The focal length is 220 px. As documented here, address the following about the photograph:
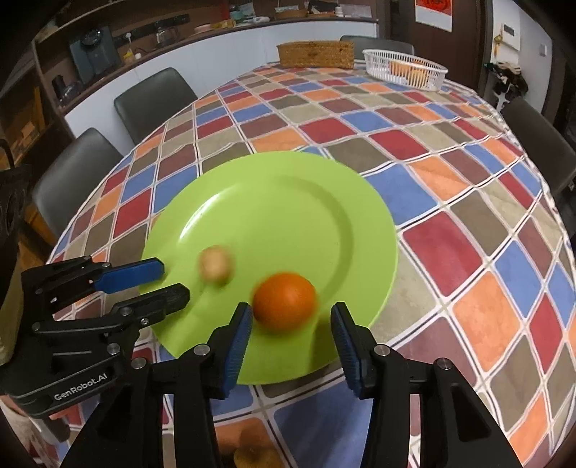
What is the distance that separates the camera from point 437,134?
0.270 meters

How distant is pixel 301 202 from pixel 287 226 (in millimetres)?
29

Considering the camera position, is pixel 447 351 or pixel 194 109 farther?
pixel 194 109

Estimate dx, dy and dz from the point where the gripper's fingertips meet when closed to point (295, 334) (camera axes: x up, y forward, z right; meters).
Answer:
(-0.018, 0.004, 0.002)

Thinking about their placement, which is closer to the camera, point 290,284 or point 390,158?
point 290,284

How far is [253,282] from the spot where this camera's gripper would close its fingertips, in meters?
0.049

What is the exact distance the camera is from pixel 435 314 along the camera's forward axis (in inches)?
5.40

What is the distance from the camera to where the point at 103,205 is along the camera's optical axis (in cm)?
28.4

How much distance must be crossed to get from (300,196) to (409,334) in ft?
0.501

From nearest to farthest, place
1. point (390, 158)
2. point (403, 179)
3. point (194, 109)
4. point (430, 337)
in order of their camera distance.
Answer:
point (430, 337)
point (403, 179)
point (390, 158)
point (194, 109)

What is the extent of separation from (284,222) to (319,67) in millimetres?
694

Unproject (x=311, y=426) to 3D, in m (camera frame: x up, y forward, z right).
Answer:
(-0.116, 0.109, 0.013)

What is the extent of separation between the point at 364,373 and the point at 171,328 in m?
0.137

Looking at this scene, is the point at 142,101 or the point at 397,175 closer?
the point at 397,175

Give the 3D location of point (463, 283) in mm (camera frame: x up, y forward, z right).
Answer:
(-30, 145, 145)

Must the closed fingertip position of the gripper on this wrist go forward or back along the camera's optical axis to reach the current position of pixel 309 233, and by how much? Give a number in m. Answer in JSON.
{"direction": "forward", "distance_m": 0.055}

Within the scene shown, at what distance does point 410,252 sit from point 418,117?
0.302m

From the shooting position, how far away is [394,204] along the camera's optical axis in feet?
0.648

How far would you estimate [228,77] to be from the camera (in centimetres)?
109.4

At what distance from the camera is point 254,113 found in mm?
353

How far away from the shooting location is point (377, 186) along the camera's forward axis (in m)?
0.213

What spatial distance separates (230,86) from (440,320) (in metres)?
0.748

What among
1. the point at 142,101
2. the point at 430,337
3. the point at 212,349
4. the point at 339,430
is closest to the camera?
the point at 212,349

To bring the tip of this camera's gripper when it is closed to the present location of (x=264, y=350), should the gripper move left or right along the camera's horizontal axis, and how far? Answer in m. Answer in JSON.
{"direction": "left", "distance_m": 0.018}

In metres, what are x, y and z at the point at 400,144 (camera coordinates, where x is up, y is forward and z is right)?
(0.141, 0.253, 0.148)

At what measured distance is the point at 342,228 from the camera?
7.04 inches

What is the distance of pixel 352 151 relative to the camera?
0.251 m
